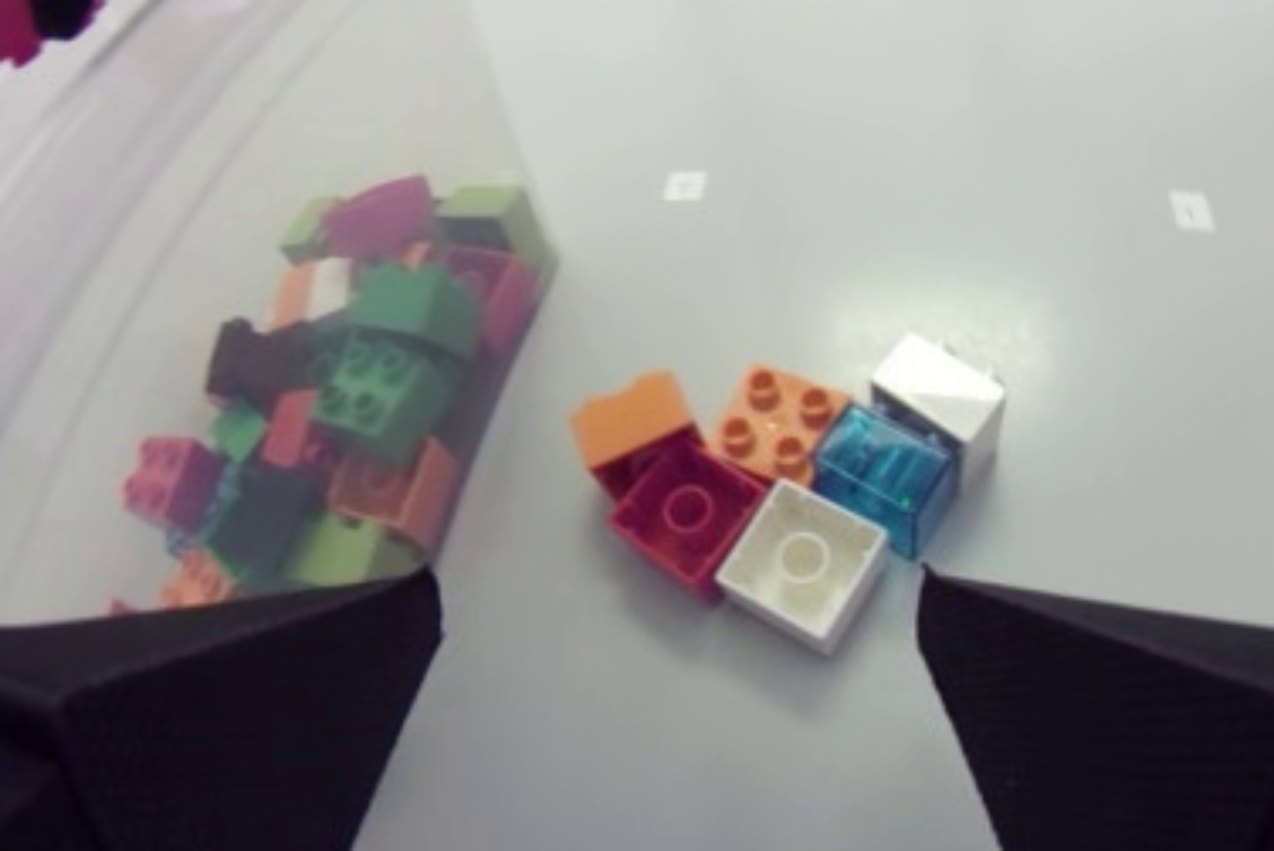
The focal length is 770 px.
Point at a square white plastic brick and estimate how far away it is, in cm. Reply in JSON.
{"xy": [801, 567], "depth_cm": 18.3}
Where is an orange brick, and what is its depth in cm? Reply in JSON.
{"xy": [781, 415], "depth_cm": 21.0}
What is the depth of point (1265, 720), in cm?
3.9
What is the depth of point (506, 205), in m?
0.251
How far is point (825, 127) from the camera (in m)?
0.295
